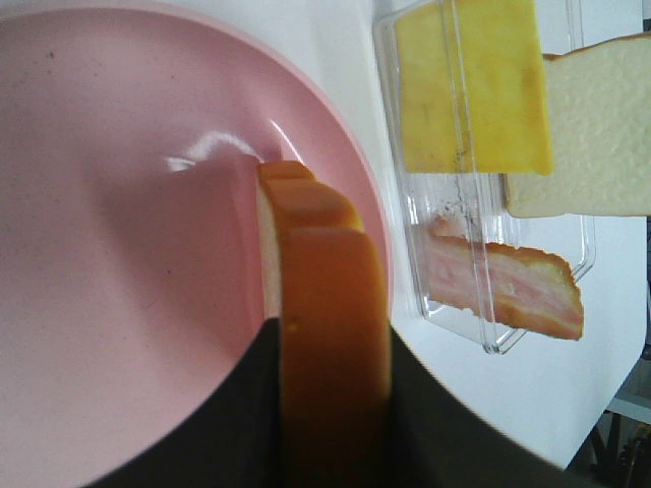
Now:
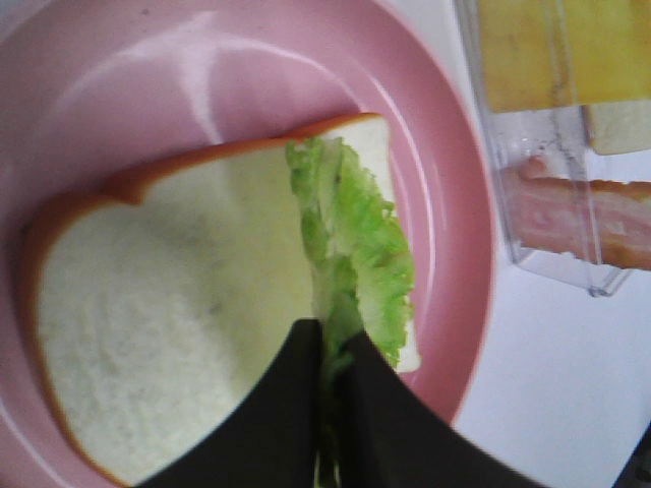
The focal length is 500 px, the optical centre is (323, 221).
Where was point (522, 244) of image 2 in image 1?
[429, 297]
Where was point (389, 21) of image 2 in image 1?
[297, 79]
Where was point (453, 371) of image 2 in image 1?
hidden
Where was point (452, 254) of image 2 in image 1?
hidden
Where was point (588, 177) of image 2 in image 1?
[484, 239]
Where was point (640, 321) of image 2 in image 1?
[550, 382]
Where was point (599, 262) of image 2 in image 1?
[493, 320]
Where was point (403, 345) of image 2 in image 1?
hidden
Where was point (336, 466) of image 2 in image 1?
moved
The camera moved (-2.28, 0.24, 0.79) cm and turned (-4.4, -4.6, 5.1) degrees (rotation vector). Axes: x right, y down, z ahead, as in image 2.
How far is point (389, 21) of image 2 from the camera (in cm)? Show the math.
Same point in image 1: (297, 79)
Lens distortion: small
With the camera's turn undone = (297, 79) rotated by (4.4, 4.6, -5.1) degrees = (322, 38)
Shift in x = 322 − 389 = -67 px
Pixels from centre = 322 − 323 = -1 px
Depth = (focal length × move right − pixels from centre × move ahead) / shift = (500 × (-2.28) − (-1) × 0.79) / (-67) = (-1140 − (-0.79)) / (-67) = -1139.21 / (-67) = 17.0 cm
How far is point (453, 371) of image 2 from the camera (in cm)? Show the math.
Same point in image 1: hidden, so can't triangulate
Depth ≈ 22.4 cm
